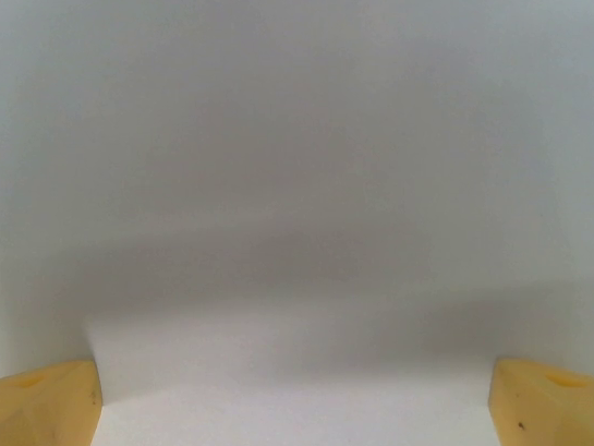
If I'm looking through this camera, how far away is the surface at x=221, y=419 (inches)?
The surface at x=221, y=419 sits about 3.7 in away.
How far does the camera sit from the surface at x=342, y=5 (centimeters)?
6.8 cm, roughly.
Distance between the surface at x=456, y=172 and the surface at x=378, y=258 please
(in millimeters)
I'd say 21 mm.
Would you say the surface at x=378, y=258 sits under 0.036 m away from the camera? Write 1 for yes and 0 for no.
0
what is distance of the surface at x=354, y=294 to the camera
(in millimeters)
84 mm, roughly.
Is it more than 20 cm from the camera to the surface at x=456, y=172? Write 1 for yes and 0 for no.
0
